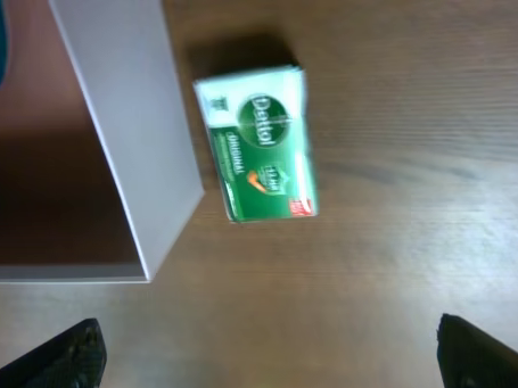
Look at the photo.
Query: the green soap packet seen at (251, 101) how wide
[A] 2 cm [B] 3 cm [C] 5 cm
Result: C
Query: length the green soap packet seen at (251, 101) please
[A] 8 cm [B] 4 cm [C] 31 cm [D] 16 cm
Result: A
